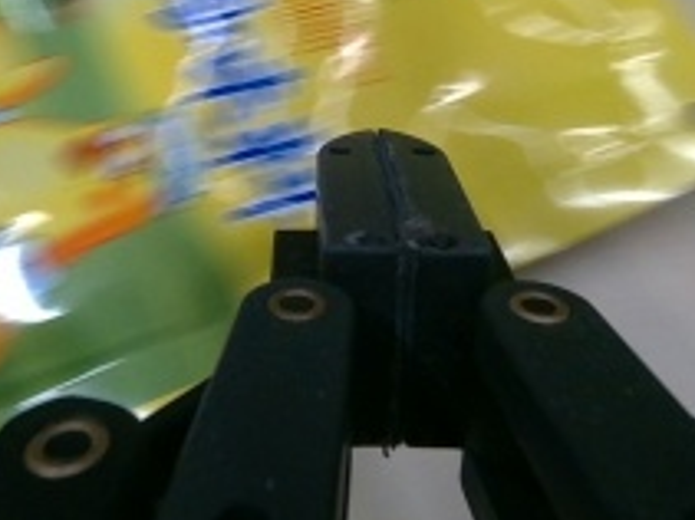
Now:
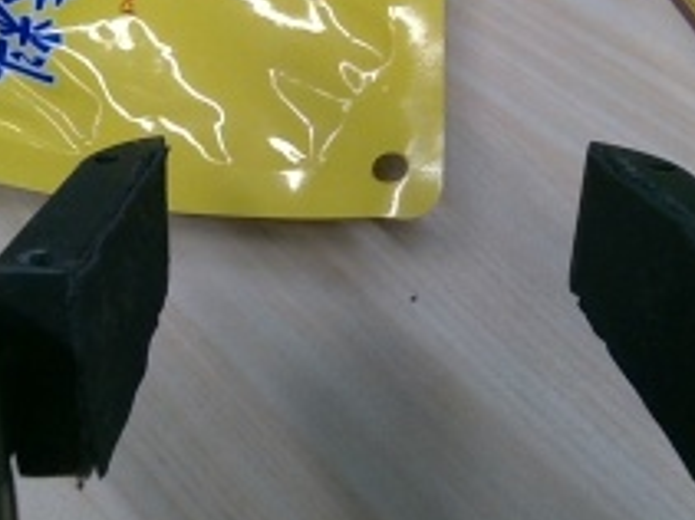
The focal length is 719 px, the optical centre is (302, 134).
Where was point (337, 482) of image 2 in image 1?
out of view
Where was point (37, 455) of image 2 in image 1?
on the gripper
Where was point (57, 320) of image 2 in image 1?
on the gripper
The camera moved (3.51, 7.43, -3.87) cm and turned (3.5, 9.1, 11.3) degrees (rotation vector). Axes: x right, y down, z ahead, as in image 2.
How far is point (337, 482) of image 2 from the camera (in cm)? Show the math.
Same point in image 1: out of view, so can't triangulate
Estimated depth ≈ 12.3 cm
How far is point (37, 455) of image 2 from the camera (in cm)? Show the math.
Same point in image 1: it moves with the camera, so can't triangulate
Estimated depth ≈ 6.9 cm
